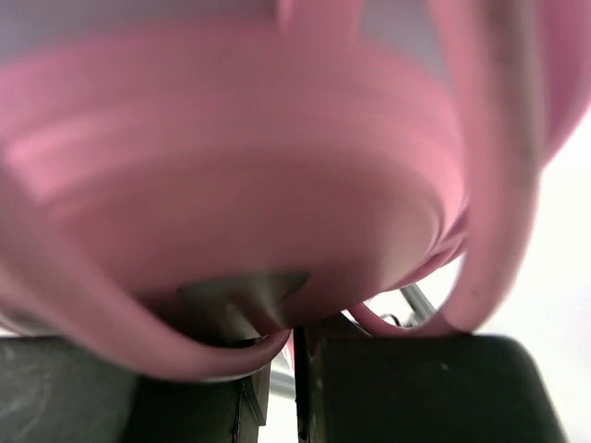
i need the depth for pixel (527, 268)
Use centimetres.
33.7
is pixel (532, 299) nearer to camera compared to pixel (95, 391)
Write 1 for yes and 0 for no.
0
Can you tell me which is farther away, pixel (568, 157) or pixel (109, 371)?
pixel (568, 157)
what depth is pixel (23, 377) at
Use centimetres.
3.1
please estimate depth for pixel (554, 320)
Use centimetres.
28.9
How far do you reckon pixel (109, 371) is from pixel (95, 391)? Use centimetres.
0.2
